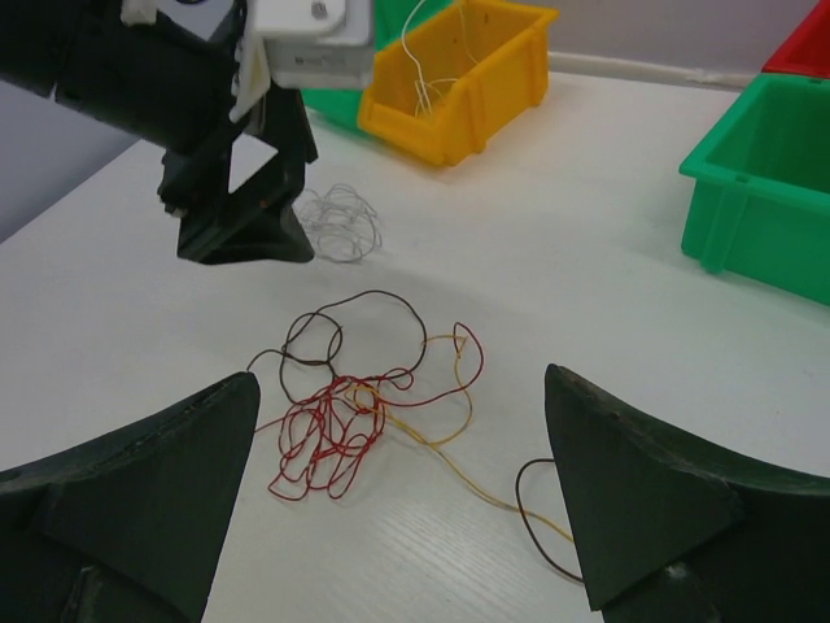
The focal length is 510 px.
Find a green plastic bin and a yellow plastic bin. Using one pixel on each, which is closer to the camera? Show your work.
Green plastic bin: pixel (759, 213), depth ≈ 29.8 cm
Yellow plastic bin: pixel (483, 65), depth ≈ 44.2 cm
Depths: 29.8 < 44.2
Answer: green plastic bin
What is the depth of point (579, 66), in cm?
56.6
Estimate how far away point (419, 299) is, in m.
0.397
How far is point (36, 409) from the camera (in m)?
0.415
